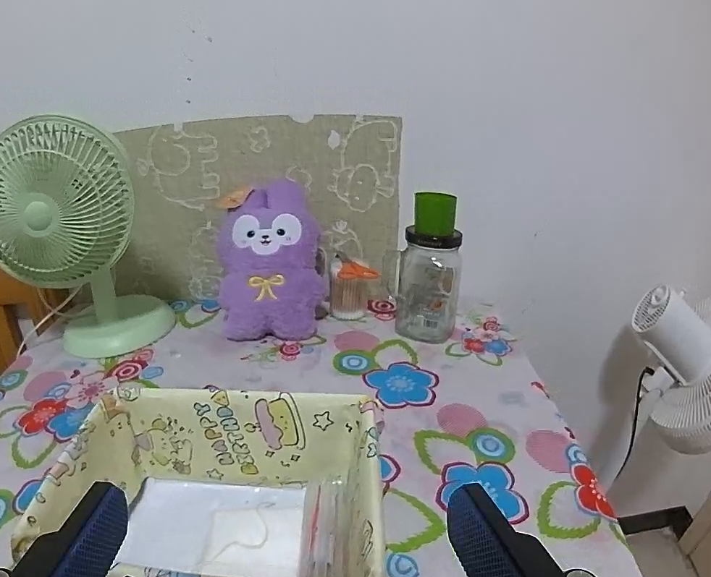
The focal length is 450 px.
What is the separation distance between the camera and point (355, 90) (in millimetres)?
597

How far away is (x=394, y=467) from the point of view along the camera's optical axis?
0.364 meters

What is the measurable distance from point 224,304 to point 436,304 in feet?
0.891

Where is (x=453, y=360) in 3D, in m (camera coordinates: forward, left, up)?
(0.540, -0.123, -0.086)

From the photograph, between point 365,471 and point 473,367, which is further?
point 473,367

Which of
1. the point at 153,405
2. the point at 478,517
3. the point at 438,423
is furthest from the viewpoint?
the point at 438,423

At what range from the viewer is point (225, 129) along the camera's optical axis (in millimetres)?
605

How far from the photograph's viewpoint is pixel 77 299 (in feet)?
2.217

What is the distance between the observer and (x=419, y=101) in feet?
1.992

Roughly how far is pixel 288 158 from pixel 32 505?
0.552m

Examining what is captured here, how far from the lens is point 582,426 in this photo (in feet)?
2.735

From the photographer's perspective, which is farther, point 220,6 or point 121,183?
point 220,6

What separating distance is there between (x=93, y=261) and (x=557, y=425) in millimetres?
550

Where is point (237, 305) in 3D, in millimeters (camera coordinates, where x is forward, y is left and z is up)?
(554, 149, -20)

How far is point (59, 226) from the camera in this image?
410mm

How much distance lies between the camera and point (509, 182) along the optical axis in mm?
655

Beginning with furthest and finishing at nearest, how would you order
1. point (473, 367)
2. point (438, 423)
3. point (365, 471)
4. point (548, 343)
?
point (548, 343)
point (473, 367)
point (438, 423)
point (365, 471)

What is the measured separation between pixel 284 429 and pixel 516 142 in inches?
21.89

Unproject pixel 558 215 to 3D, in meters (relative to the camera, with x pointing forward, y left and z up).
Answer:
(0.676, -0.334, 0.130)

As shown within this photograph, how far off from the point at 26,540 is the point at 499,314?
0.655 meters

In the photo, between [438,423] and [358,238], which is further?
[358,238]

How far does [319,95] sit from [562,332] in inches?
22.32

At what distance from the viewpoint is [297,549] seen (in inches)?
9.51
